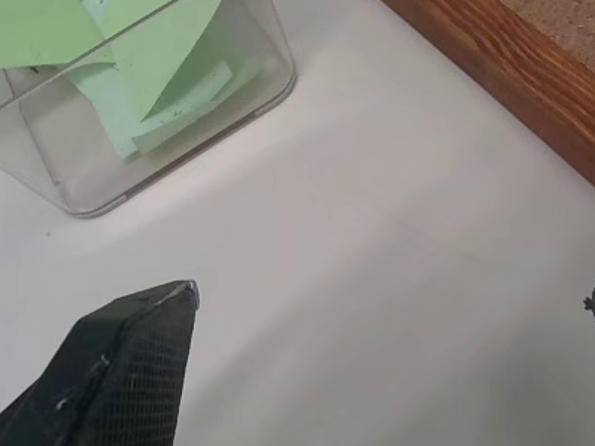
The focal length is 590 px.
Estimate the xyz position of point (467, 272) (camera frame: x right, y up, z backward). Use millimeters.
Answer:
(49, -14, -163)

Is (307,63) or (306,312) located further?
(307,63)

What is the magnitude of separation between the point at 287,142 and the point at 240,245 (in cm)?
4.0

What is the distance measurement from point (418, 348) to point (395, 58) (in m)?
0.101

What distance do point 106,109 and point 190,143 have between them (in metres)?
0.029

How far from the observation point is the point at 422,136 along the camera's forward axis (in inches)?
7.34

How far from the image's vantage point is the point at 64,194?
208mm

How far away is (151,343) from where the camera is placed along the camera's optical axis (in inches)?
3.17

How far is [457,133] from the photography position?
0.597 ft

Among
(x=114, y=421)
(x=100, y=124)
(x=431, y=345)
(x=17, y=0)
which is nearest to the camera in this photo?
(x=114, y=421)

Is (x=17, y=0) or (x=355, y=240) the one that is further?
(x=17, y=0)

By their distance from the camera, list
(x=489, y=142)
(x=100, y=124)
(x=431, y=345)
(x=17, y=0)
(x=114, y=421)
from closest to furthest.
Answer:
(x=114, y=421), (x=431, y=345), (x=489, y=142), (x=100, y=124), (x=17, y=0)

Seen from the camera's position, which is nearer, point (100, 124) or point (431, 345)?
point (431, 345)

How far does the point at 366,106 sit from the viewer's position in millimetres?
199

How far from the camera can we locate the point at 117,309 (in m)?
0.083

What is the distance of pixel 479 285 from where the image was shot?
160 mm

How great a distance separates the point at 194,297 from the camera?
0.102m

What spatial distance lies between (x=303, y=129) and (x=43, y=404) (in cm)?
15.1

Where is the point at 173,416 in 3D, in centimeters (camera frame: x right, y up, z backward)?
(-1.9, -3.1, -9.2)

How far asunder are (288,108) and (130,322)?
0.475 ft

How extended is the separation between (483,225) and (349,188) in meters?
0.044

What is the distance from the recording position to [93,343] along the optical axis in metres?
0.073

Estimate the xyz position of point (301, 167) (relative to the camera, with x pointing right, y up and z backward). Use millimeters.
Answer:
(2, 18, -196)
